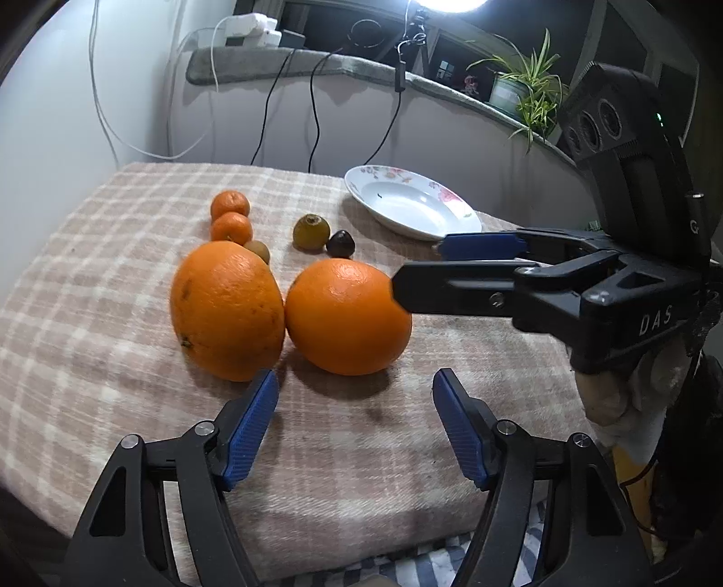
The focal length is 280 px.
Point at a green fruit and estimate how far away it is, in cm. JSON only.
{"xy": [312, 231], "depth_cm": 23.5}
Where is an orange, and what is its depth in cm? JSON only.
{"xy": [345, 320], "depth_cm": 13.2}
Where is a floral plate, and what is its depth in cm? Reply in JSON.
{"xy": [407, 202], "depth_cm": 36.1}
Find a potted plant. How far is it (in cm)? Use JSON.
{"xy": [531, 106], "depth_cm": 36.0}
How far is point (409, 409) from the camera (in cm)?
16.2
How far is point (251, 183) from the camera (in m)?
0.311
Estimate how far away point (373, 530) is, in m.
0.104
